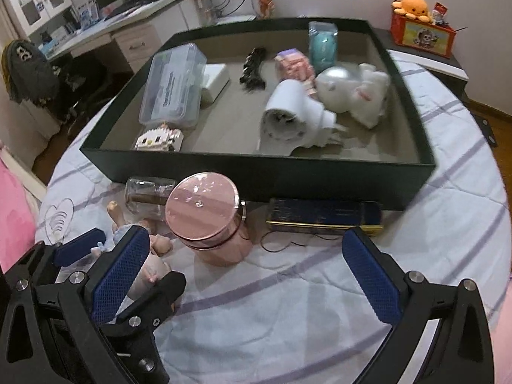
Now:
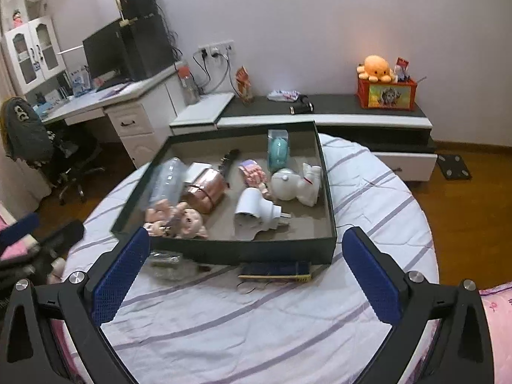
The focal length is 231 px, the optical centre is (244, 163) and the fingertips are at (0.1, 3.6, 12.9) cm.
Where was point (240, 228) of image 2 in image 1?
[269, 139]
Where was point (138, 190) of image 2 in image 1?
[126, 95]
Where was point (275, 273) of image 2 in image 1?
[327, 219]
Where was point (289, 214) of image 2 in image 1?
[344, 128]
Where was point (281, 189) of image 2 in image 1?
[329, 97]
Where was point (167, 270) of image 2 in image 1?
[155, 208]
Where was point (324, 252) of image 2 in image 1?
[402, 190]
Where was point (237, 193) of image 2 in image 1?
[268, 92]
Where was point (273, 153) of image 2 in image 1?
[316, 50]
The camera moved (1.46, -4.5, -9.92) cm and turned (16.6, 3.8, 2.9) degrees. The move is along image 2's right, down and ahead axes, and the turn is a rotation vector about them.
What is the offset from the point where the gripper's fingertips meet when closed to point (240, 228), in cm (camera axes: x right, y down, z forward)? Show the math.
Match in image 1: (269, 139)
Lens distortion: too large to triangulate
Estimated depth ~ 28.1 cm
Right of the camera = (x - centre x) * depth / focal length = (240 - 244) * 28.1 / 231 = -0.5 cm
Down from the camera = (y - centre y) * depth / focal length = (228 - 163) * 28.1 / 231 = 7.9 cm
From the fingertips = (right, down, depth) - fingertips = (-0.5, 7.9, 28.1) - (0.1, 3.6, 12.9) = (-0.6, 4.3, 15.2) cm
If I closed now, would that point be between the fingertips? no
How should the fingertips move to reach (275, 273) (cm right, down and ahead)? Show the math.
Match in image 1: (327, 219)
Lens distortion: significant, but it mostly cancels in the depth
Corrected for the turn = (327, 219) rotated by (-16.6, -3.8, -2.9) degrees = (324, 291)
Parallax in x = 324 - 275 = 49 px
Pixels from centre = 324 - 244 = 80 px
Depth = (focal length * move right - pixels from centre * move ahead) / parallax = (231 * 1.46 - 80 * (-9.92)) / 49 = (337.26 - (-793.6)) / 49 = 1130.86 / 49 = 23.1 cm
Right of the camera ~ 3.4 cm
Down from the camera ~ 11.9 cm
From the fingertips = (right, down, depth) - fingertips = (3.4, 11.9, 23.1) - (0.1, 3.6, 12.9) = (3.3, 8.3, 10.2) cm
If I closed now, would that point be between the fingertips? no
